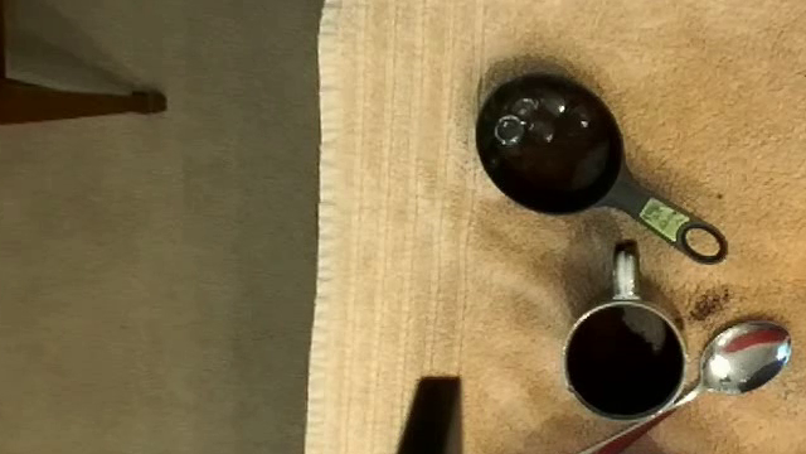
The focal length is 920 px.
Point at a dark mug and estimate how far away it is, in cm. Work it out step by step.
Pixel: (622, 346)
Edge pixels: (564, 365), (665, 313)
Apparent span = sqrt((665 - 564)^2 + (365 - 313)^2) = 114 px
True span ≈ 6.7 cm
Distance from the camera = focal length * true span / apparent span = 920 * 6.7 / 114 = 54.1 cm
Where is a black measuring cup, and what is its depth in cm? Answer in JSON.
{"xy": [550, 144], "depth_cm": 58.5}
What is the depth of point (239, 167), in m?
1.46
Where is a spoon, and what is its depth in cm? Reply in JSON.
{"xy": [746, 356], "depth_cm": 58.8}
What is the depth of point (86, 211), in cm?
152.4
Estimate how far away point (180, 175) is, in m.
1.48
